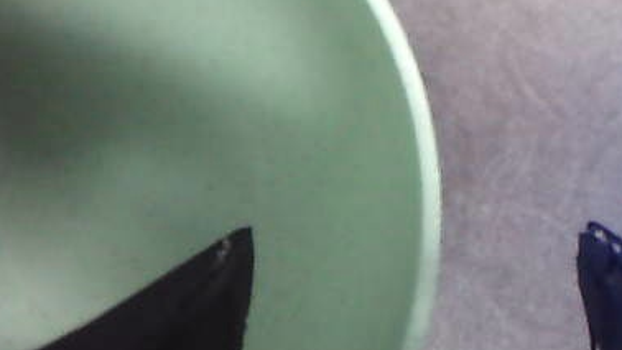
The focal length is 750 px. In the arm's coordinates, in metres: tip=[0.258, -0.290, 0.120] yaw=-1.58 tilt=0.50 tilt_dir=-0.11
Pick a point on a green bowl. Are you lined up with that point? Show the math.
Green bowl: pixel (145, 56)
Where the gripper would land: (418, 250)
Offset right in the picture ≈ -0.069 m
Offset up in the picture ≈ 0.048 m
Picture right, in the arm's axes = (cos(yaw), sin(yaw)) = (cos(-1.58), sin(-1.58)) = (-0.009, -1.000)
Picture up, in the arm's axes = (-sin(yaw), cos(yaw)) = (1.000, -0.009)
Move = offset right × picture right + offset up × picture up = -0.069 × (-0.009, -1.000) + 0.048 × (1.000, -0.009) = (0.049, 0.069) m
New position = tip + move = (0.258, -0.290) + (0.049, 0.069) = (0.307, -0.221) m
Distance to move = √(0.049² + 0.069²) = 0.085 m
Lined up (within 0.02 m)? 0.085 ≥ 0.02, so no
